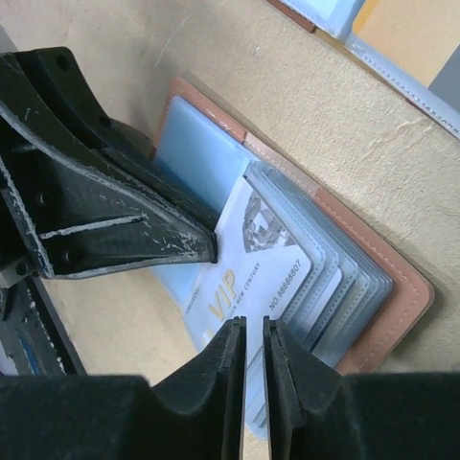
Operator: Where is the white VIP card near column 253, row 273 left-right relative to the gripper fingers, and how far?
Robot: left 0.1 cm
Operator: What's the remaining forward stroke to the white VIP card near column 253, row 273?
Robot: 2.0 cm
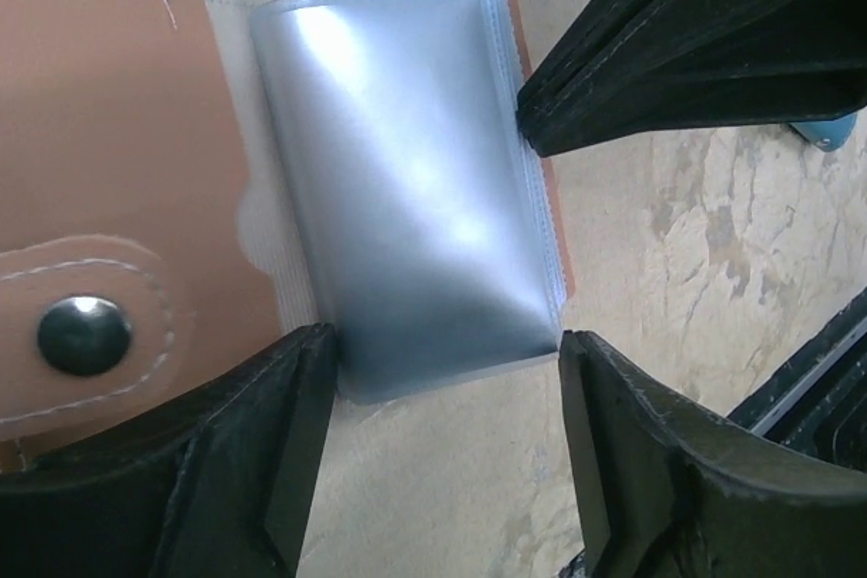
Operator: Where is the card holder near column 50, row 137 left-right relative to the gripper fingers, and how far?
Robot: left 7.5 cm
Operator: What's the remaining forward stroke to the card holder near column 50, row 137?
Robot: 1.3 cm
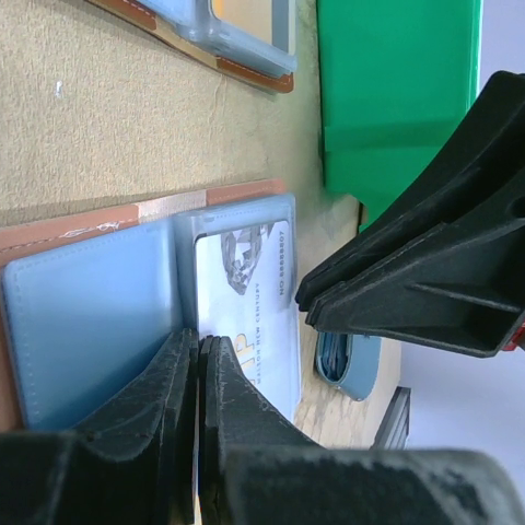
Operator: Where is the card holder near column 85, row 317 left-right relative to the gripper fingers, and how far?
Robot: left 2.5 cm
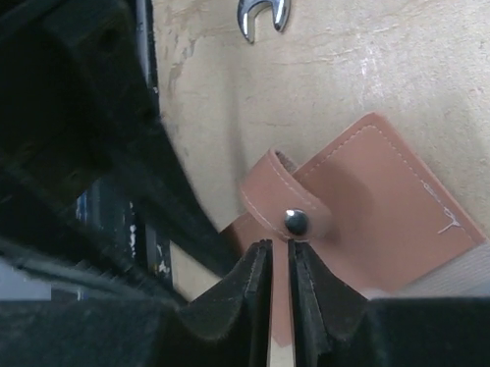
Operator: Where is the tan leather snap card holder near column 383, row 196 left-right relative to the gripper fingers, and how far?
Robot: right 3.7 cm
